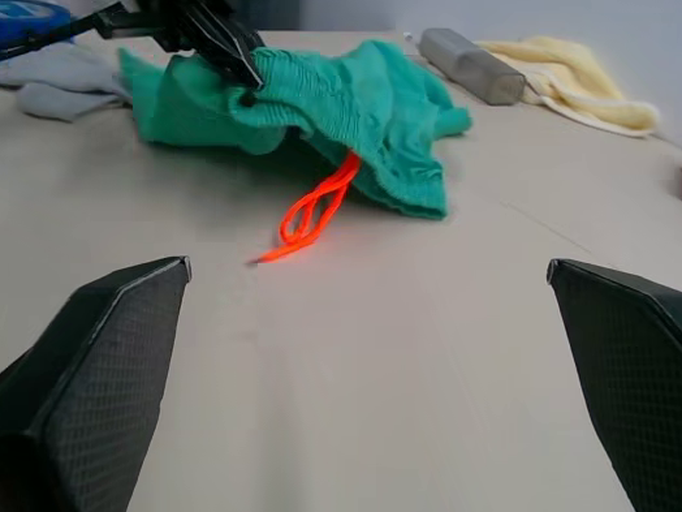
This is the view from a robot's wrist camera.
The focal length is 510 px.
The straight-line distance between the small light grey knit socks located at 61,78 and the spot at 206,28 is twenty-five centimetres.
By my estimate, the small light grey knit socks located at 61,78 is forty-seven centimetres from the camera.
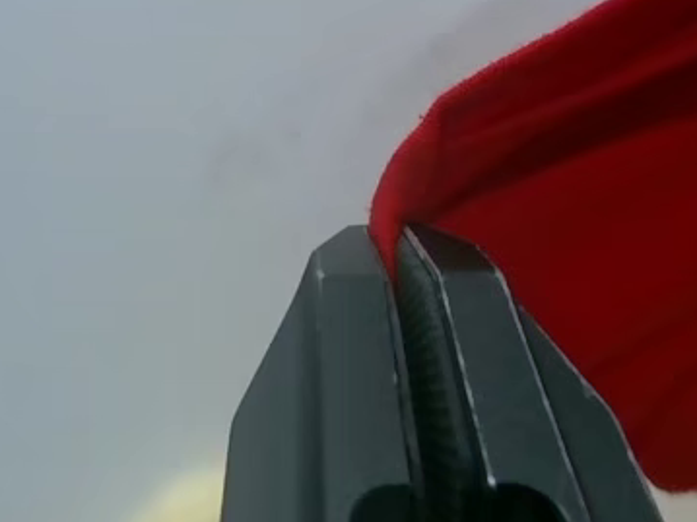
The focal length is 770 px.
The straight-line distance between the spot at 199,218 and the spot at 327,410 is forty-three centimetres.
By my estimate, the spot at 575,495 is six centimetres from the camera.
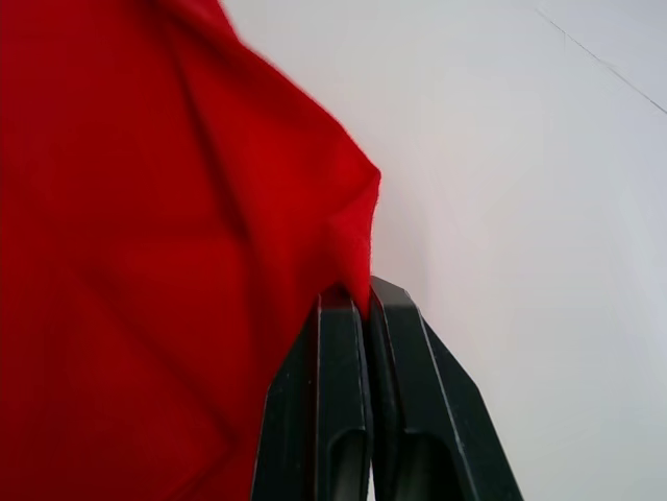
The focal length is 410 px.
The straight-line distance between the spot at 566,33 and the spot at 356,331 is twenty-nine centimetres.
By my estimate, the spot at 356,331 is seven centimetres from the camera.
